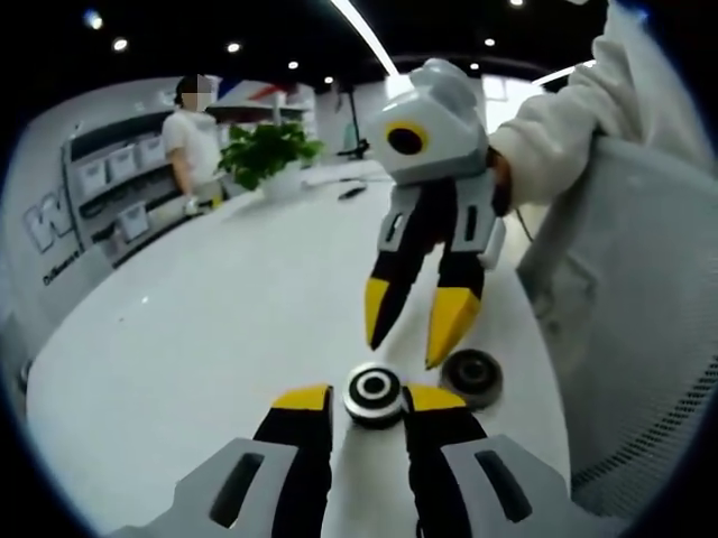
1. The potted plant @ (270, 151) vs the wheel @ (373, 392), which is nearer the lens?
The wheel
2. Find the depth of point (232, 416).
Around 13.4 cm
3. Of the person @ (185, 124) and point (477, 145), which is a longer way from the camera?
The person @ (185, 124)
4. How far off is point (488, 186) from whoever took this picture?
Around 13.3 cm
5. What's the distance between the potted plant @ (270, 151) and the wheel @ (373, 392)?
Around 73.1 cm
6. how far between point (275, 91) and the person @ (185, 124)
Around 240.9 cm
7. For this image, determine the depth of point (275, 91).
Around 244.4 cm
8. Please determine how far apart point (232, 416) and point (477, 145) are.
Around 25.1 cm
